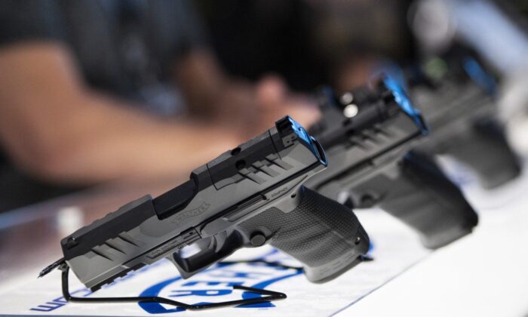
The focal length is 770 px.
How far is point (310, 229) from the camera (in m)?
0.529
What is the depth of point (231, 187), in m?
0.496
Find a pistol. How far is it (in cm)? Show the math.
Location: (228, 216)
Edge pixels: (42, 272), (345, 207)
Size in the image = sqrt((345 - 42)**2 + (272 - 207)**2) = 310 px
Real size ~ 20.5 cm
Depth = focal length * real size / size in the image = 770 * 20.5 / 310 = 50.9 cm
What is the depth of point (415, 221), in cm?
63.2
